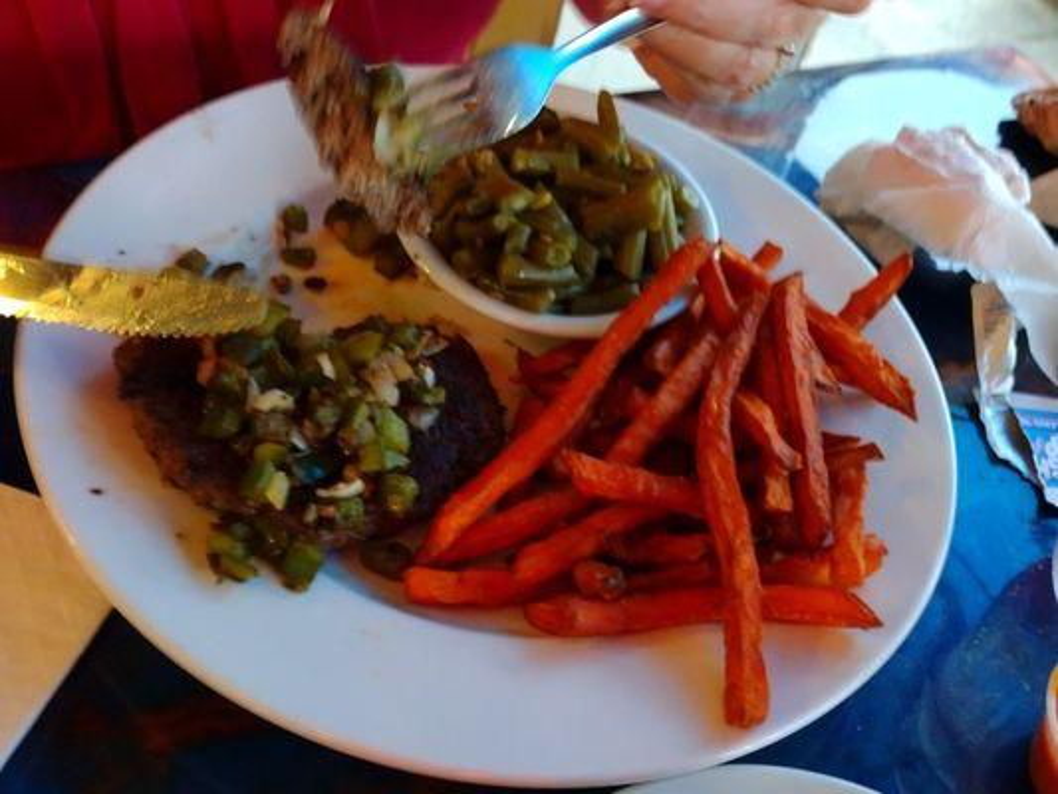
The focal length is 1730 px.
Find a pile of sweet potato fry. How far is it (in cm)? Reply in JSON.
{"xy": [683, 471], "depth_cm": 55.8}
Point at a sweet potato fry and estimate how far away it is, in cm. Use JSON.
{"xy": [733, 523], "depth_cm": 50.6}
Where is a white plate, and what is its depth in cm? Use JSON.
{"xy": [366, 624], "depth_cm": 49.5}
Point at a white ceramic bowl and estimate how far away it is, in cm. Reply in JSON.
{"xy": [556, 320], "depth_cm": 59.0}
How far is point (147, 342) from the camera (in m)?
0.531
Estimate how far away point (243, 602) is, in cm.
48.7
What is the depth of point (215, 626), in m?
0.477
